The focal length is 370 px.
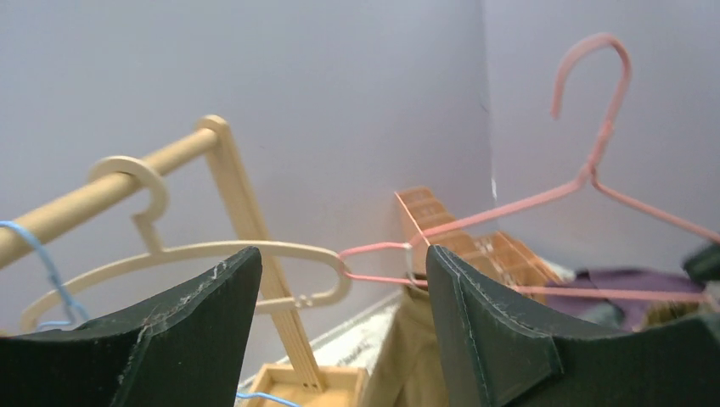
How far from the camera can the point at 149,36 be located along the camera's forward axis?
21.92 inches

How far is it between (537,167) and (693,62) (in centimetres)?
38.4

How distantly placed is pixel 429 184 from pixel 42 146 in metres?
0.768

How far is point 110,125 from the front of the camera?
0.564 metres

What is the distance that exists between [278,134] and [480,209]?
65.7cm

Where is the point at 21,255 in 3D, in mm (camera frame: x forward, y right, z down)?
(280, -263, 37)

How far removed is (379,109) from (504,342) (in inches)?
30.65

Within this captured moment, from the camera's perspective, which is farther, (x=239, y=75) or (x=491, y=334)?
(x=239, y=75)

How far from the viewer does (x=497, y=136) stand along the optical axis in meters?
1.018

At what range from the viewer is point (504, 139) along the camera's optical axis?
1003 mm

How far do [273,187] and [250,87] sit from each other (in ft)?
0.637

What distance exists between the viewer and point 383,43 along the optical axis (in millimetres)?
770

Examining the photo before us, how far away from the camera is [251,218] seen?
0.570 m

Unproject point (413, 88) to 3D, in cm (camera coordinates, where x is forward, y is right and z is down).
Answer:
(84.3, 11.6, -27.4)

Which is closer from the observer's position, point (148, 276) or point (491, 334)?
point (491, 334)

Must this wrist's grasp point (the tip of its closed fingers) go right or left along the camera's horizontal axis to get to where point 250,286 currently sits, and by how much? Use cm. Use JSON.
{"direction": "left", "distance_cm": 3.3}

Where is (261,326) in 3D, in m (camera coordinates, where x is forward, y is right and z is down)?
(0.816, -0.229, 0.266)

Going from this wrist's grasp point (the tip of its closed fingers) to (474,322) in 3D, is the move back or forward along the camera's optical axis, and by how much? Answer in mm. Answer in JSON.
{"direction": "back", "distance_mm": 59}

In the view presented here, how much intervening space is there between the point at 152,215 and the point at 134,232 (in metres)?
0.291

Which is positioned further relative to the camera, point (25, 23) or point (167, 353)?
point (25, 23)

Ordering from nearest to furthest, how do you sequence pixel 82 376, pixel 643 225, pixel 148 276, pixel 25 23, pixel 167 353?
pixel 82 376, pixel 167 353, pixel 25 23, pixel 148 276, pixel 643 225

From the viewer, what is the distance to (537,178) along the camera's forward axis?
3.157ft

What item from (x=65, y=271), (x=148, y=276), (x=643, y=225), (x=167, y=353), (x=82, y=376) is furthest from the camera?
(x=643, y=225)

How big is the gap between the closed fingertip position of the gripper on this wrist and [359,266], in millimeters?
773

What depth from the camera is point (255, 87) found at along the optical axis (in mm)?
661

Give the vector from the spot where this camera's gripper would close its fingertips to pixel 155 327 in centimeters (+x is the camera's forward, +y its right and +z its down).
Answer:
(-7.8, -3.3, 0.5)

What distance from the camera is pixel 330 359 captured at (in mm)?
840
